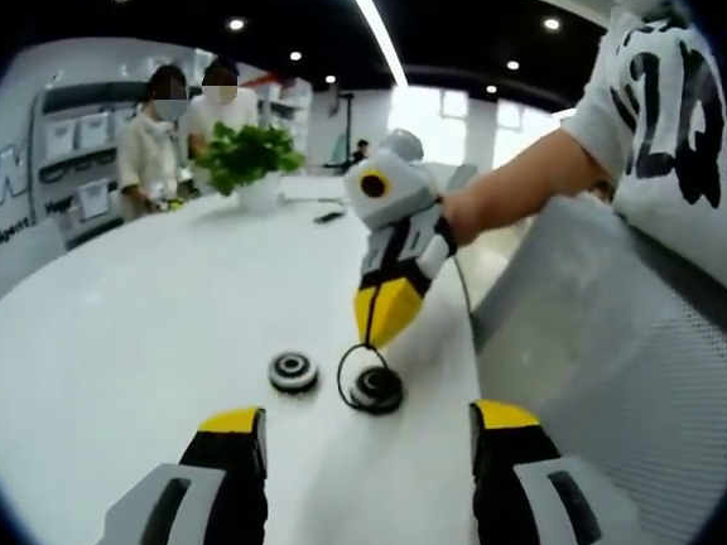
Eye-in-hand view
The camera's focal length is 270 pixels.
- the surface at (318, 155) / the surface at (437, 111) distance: 2277 mm
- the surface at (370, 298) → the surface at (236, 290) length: 245 mm
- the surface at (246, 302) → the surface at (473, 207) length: 308 mm
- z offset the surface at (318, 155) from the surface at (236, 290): 4126 mm
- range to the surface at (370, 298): 196 mm
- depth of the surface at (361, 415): 189 mm
